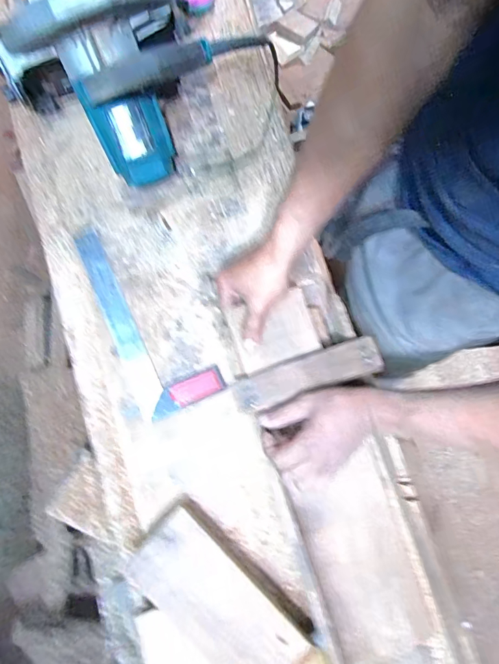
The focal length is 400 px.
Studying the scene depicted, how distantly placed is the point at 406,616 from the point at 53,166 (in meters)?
0.817

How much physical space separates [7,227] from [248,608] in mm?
1534

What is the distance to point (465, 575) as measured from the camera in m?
1.213

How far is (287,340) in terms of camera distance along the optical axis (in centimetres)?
52.7

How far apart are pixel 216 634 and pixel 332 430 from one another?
12.95 inches

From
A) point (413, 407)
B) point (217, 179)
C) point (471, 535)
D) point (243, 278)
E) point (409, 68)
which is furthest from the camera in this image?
point (471, 535)

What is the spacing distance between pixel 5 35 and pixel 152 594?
2.415 ft

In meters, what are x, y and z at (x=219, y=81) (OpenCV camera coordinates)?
(-0.047, -0.396, 0.637)

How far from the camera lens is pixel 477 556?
121.8cm

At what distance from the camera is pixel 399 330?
515 mm

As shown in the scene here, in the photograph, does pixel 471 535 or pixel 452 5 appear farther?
pixel 471 535

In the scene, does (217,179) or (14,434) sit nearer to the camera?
(217,179)

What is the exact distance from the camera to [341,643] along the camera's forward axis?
0.496m

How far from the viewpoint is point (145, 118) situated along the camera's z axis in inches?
21.53

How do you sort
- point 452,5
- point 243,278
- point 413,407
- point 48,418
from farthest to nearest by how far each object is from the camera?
point 48,418 → point 243,278 → point 413,407 → point 452,5

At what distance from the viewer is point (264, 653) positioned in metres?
0.523

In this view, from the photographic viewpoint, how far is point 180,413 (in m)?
0.588

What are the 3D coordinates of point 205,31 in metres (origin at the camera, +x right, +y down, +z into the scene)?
(-0.073, -0.494, 0.663)

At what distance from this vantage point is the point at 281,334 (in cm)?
52.8

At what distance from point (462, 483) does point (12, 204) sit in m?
1.836

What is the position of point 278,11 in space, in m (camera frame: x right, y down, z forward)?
(0.099, -1.084, 1.364)

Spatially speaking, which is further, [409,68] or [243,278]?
[243,278]

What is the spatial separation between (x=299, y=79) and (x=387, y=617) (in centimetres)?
148.5
